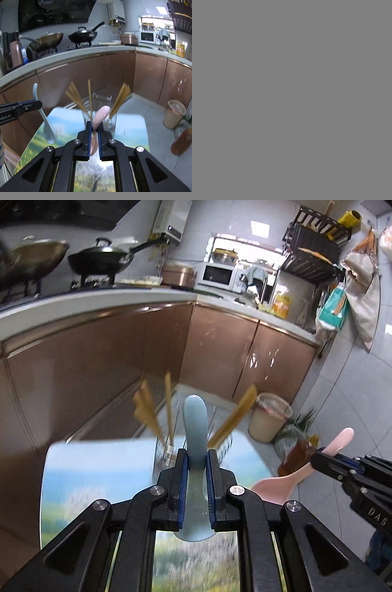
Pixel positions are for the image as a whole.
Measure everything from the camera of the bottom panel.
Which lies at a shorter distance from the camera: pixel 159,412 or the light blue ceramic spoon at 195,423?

light blue ceramic spoon at 195,423

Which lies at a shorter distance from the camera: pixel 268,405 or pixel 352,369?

pixel 352,369

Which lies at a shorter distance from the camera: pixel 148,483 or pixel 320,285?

pixel 148,483

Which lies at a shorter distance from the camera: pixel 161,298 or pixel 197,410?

pixel 197,410

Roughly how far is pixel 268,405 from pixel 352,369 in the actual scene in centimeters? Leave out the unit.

62.2

